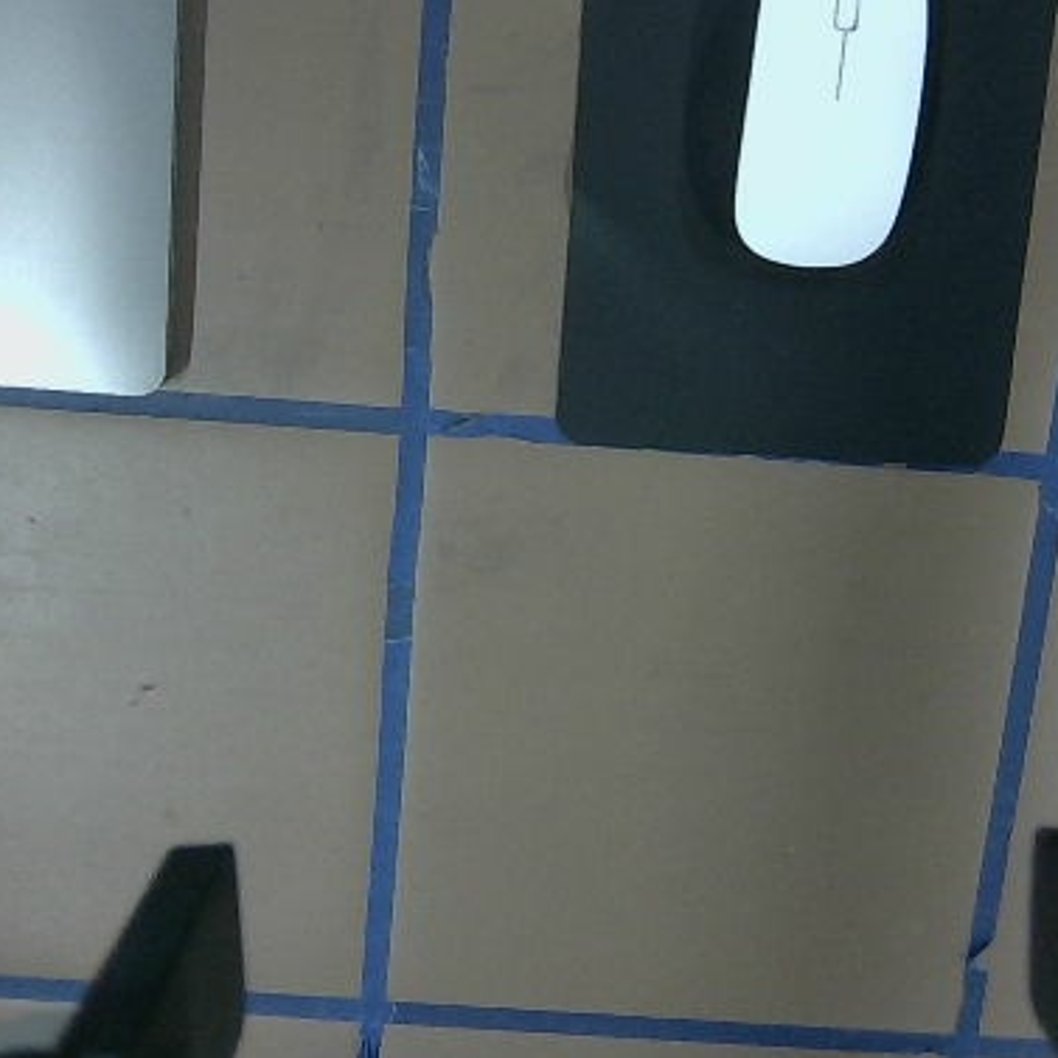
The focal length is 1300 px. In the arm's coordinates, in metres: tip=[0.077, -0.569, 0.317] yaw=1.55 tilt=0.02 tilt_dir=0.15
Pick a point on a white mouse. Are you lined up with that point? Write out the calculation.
White mouse: at (846, 1)
Going straight down, the gripper lands at: (563, 454)
Offset right in the image ≈ 0.097 m
Offset up in the image ≈ 0.156 m
Image right, in the arm's axes = (cos(yaw), sin(yaw)) = (cos(1.55), sin(1.55)) = (0.021, 1.000)
Image up, in the arm's axes = (-sin(yaw), cos(yaw)) = (-1.000, 0.021)
Move = offset right × image right + offset up × image up = 0.097 × (0.021, 1.000) + 0.156 × (-1.000, 0.021) = (-0.154, 0.100) m
Goal = tip + move = (0.077, -0.569) + (-0.154, 0.100) = (-0.077, -0.469) m
Length of the move = √((-0.154)² + 0.100²) = 0.184 m
Lined up (within 0.02 m)? 0.184 ≥ 0.02, so no
